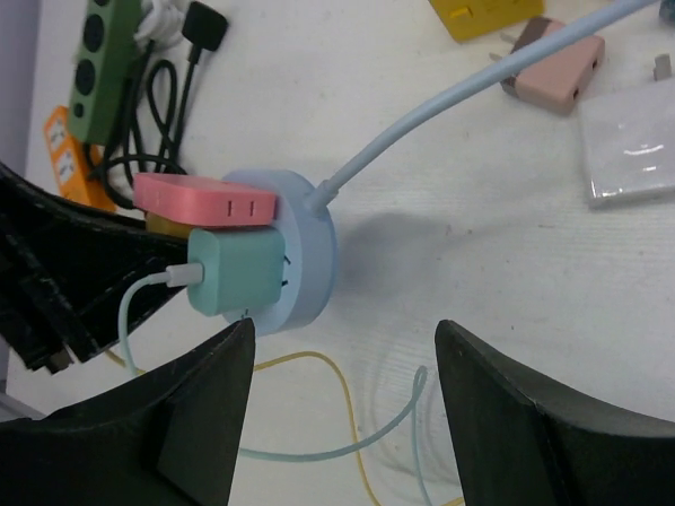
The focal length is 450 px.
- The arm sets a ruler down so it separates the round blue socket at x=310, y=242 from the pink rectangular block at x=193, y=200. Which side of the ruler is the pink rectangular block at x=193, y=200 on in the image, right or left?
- left
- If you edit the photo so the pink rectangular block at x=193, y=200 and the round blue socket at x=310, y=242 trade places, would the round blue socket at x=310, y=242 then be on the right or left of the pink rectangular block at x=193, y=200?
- left
